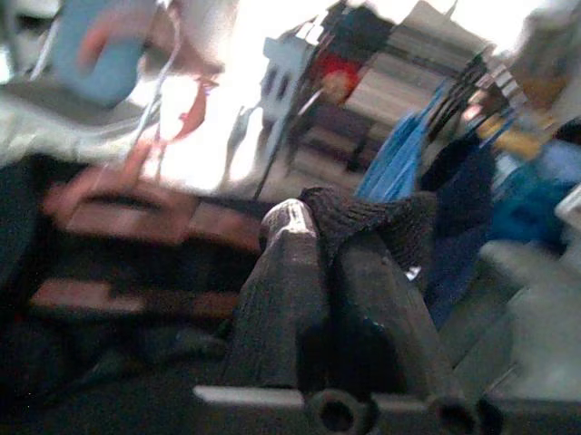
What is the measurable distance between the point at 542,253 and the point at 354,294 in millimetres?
1011

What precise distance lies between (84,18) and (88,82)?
0.593ft

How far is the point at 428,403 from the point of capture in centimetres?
6.0

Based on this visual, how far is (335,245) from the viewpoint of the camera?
0.07 m

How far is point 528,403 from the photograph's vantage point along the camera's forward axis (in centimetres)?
6.2

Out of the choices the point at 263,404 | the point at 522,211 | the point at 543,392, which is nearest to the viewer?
the point at 263,404

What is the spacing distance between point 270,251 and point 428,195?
4.5cm

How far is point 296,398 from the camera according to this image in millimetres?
58

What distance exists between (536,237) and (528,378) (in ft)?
1.47

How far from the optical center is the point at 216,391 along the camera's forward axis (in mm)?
56

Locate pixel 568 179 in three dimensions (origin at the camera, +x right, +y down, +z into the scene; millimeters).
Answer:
(698, -83, 917)

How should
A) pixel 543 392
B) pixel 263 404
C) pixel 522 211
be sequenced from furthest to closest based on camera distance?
pixel 522 211 → pixel 543 392 → pixel 263 404

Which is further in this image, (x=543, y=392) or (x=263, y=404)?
(x=543, y=392)

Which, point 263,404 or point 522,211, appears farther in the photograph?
point 522,211

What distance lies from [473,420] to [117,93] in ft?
4.09

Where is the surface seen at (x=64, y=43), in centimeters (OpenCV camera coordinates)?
(-67.3, -50.4, 108.3)

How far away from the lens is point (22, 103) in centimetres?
96.5

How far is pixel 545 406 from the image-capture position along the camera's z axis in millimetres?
63

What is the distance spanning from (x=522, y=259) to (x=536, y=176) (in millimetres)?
239

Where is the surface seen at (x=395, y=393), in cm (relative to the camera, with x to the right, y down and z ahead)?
(1.9, 3.3, 6.7)

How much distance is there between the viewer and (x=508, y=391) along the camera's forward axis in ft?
2.15

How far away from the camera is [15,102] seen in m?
0.96
